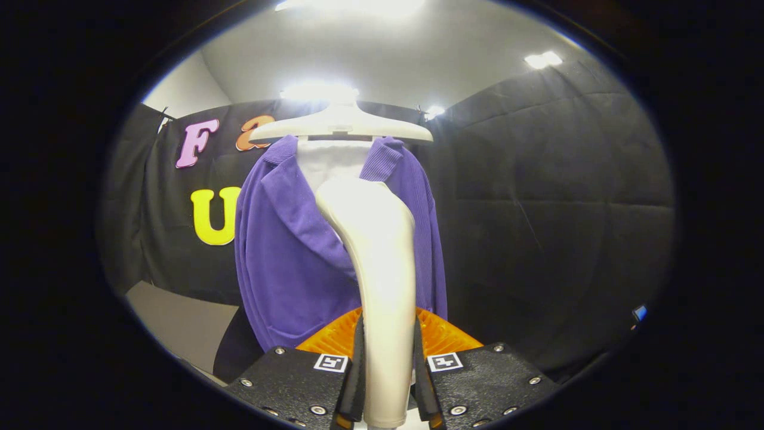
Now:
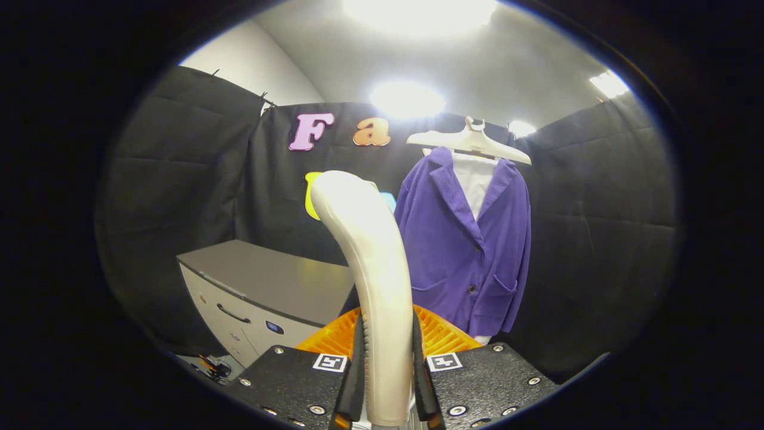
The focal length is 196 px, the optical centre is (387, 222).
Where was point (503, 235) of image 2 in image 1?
hidden
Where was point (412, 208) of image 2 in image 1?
[247, 232]
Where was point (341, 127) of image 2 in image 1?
[225, 133]
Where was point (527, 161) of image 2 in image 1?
[428, 137]
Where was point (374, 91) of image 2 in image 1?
[280, 89]
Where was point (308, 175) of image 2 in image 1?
[193, 195]
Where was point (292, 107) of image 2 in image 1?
[184, 119]
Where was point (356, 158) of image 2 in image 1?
[238, 167]
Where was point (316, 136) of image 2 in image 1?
[200, 148]
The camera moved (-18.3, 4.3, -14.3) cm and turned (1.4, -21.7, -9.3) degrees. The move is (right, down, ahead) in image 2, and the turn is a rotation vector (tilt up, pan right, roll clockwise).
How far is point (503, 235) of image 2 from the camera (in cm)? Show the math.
In image 1: hidden, so can't triangulate
Depth by eye ~ 43.8 cm
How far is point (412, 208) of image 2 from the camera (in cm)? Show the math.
In image 1: (247, 232)
Lens distortion: too large to triangulate
Depth by eye ~ 47.7 cm
